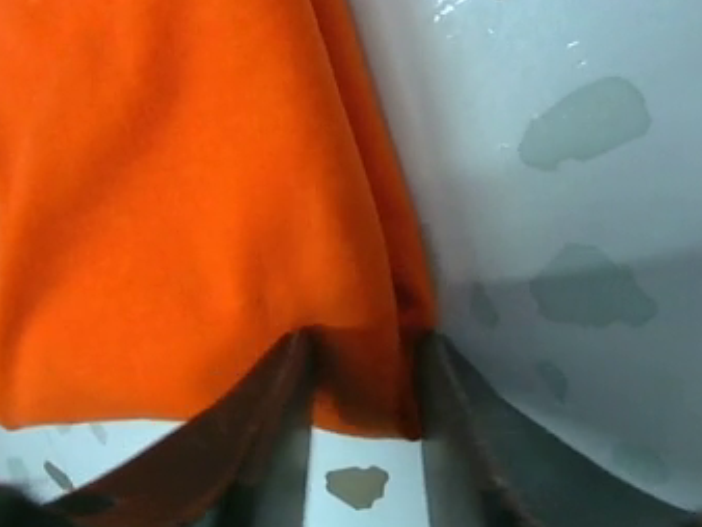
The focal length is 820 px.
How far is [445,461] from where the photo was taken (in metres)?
0.09

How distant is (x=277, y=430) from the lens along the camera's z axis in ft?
0.33

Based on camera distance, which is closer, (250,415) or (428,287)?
(250,415)

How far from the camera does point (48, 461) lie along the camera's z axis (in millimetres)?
257

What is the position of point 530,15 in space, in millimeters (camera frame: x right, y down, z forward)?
(26, -36, 117)

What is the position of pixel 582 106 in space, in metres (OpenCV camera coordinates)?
(0.034, -0.023, 0.118)

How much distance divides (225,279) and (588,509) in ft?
0.30

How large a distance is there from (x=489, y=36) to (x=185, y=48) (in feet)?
0.17

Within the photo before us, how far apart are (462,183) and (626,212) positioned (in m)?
0.03

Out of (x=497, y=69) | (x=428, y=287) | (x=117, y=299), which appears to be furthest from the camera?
(x=117, y=299)

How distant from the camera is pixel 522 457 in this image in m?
0.09

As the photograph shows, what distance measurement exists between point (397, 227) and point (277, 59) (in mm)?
35

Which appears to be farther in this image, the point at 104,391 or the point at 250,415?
the point at 104,391

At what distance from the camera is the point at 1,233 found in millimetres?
178

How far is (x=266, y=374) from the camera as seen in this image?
120 mm

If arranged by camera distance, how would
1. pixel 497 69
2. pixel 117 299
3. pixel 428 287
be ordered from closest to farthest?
pixel 497 69 → pixel 428 287 → pixel 117 299

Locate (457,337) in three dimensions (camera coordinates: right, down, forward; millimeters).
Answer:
(19, 13, 147)

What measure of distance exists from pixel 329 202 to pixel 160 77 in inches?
1.49

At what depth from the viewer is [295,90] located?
0.13 m

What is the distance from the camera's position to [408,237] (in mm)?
142

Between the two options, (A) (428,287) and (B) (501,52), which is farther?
(A) (428,287)

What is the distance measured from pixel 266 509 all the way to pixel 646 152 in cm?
7.5

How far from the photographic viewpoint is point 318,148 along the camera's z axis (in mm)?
134
